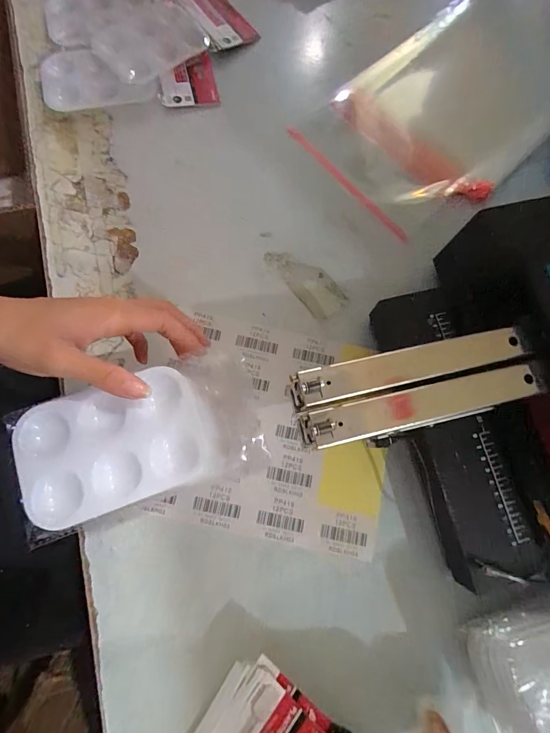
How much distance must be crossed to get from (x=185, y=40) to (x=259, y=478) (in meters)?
0.516

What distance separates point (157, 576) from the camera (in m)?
0.327

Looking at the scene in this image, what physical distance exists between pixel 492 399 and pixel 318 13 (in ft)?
1.871

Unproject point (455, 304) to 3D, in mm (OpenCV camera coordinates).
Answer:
(164, -57, 322)

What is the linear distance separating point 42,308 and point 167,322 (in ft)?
0.262

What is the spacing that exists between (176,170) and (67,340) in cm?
27.7

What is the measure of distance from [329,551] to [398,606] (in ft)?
0.252

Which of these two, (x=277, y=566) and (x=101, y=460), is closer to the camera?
(x=101, y=460)

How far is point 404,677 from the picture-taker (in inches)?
12.23

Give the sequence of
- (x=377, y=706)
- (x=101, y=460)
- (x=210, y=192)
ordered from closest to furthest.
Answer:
1. (x=101, y=460)
2. (x=377, y=706)
3. (x=210, y=192)

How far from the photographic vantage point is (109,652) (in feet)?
1.030

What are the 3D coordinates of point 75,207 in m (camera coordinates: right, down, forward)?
(-0.217, -0.175, 0.397)

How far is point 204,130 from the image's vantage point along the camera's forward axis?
43.4 centimetres

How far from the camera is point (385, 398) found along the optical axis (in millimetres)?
256

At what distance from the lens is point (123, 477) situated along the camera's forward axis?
10.13 inches

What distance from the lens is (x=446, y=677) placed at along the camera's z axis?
0.304 m

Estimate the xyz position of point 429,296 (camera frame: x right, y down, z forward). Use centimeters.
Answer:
(14.7, -6.6, 33.6)

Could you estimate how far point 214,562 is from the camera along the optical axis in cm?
33.0

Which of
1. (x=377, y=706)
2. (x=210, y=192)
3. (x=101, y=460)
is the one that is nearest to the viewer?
(x=101, y=460)

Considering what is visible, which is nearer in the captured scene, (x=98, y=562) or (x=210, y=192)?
(x=98, y=562)

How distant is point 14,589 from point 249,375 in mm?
351

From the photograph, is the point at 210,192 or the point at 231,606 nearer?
the point at 231,606

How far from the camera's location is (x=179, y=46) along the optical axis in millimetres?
429
